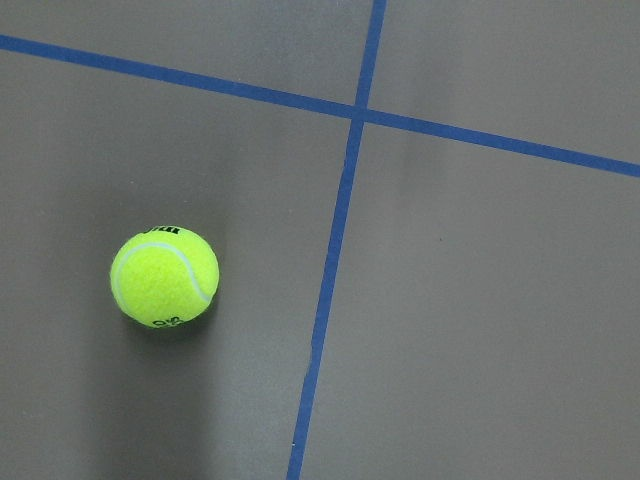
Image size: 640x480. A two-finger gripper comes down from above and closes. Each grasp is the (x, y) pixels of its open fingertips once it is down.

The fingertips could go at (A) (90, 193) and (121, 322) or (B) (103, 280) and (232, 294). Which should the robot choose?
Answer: B

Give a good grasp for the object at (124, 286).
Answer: [[140, 218], [199, 330]]

